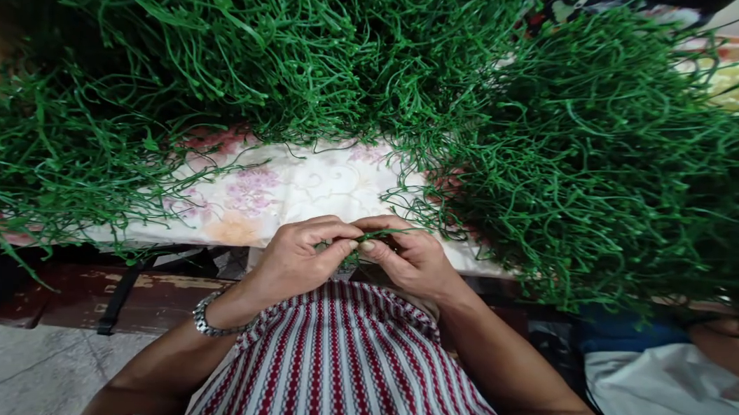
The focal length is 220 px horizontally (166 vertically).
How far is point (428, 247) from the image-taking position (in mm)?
200

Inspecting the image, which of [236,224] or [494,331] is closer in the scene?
[494,331]

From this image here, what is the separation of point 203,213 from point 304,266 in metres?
0.193

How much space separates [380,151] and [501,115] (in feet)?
0.586

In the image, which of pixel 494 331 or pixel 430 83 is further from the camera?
pixel 430 83

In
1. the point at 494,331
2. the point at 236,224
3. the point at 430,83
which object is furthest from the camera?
the point at 430,83

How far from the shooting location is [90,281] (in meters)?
0.421

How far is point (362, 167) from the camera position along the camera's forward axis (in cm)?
31.3

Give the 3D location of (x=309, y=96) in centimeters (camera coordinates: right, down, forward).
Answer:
(-4.7, -11.3, 16.0)

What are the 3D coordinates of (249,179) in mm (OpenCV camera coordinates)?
(-164, -50, 276)

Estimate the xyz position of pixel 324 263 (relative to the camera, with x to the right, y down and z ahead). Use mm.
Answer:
(-36, 57, 169)

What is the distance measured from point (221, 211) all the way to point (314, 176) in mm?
136

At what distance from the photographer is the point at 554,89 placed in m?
0.292

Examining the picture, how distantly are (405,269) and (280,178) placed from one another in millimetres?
212

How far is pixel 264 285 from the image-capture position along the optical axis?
158mm

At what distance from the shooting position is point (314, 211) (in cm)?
27.8

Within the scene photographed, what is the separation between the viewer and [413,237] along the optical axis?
0.199 meters

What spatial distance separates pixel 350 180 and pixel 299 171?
72 millimetres

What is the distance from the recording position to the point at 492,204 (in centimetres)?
27.5

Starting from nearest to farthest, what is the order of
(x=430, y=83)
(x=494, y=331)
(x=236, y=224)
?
(x=494, y=331)
(x=236, y=224)
(x=430, y=83)

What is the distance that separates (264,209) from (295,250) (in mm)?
140

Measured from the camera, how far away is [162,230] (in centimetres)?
23.6
